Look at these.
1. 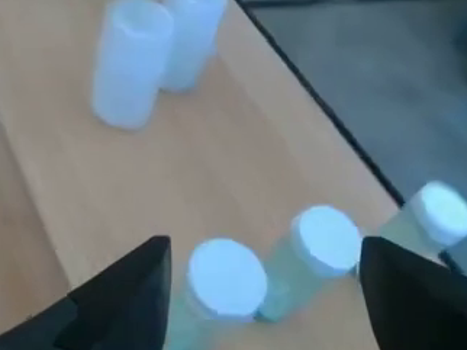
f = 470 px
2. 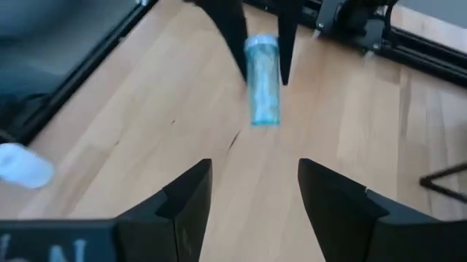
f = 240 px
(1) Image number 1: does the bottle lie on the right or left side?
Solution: Right.
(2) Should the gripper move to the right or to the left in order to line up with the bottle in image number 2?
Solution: Left.
